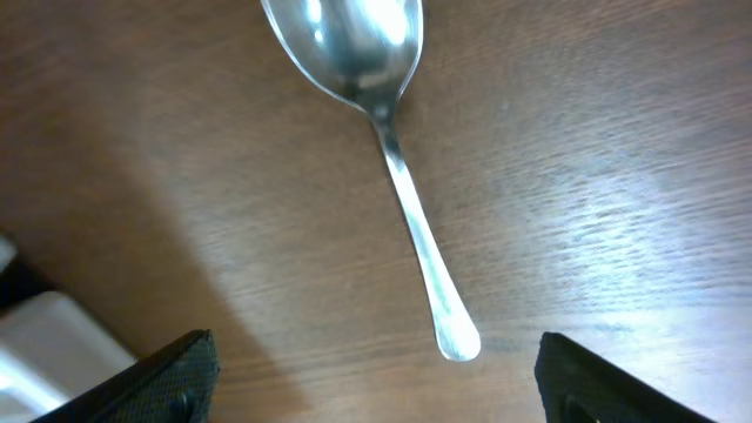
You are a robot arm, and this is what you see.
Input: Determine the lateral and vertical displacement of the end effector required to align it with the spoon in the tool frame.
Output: Shift it 0.7 cm to the left and 7.0 cm up.
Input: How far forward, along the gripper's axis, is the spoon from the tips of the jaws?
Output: Still 4.9 cm.
